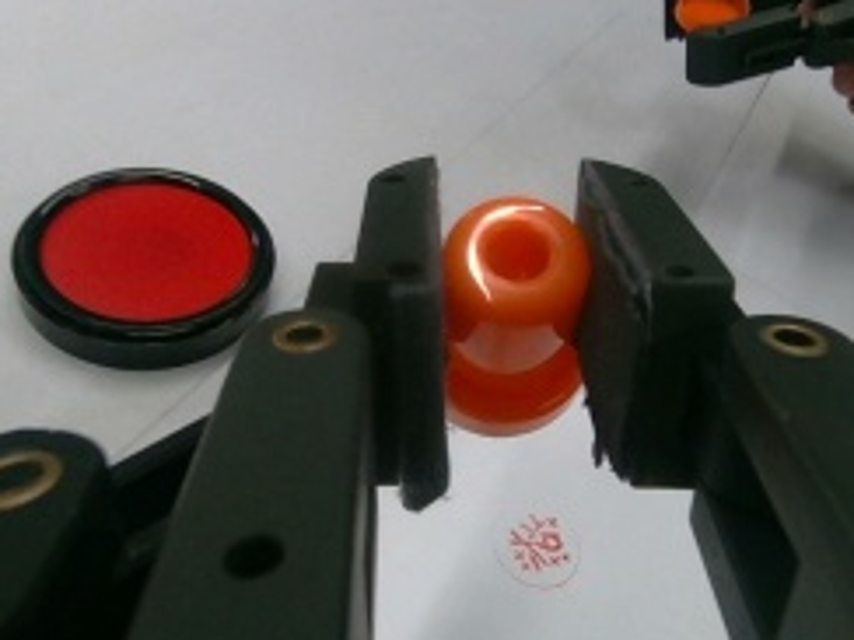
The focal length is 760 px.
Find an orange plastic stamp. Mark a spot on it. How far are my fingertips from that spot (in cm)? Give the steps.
Where the fingertips would meet: pixel (488, 264), depth ≈ 10.8 cm
Orange plastic stamp: pixel (512, 246), depth ≈ 10.0 cm
Ahead = object depth - fingertip depth = 10.0 - 10.8 = -0.8 cm
Right of the fingertips ≈ 0.3 cm
Down from the fingertips ≈ -0.2 cm
Total distance = sqrt(ahead^2 + right^2 + down^2) = sqrt((-0.8)^2 + 0.3^2 + (-0.2)^2) = 0.9 cm
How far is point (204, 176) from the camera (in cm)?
25.7
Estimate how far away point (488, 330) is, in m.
0.097
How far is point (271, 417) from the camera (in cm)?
6.3
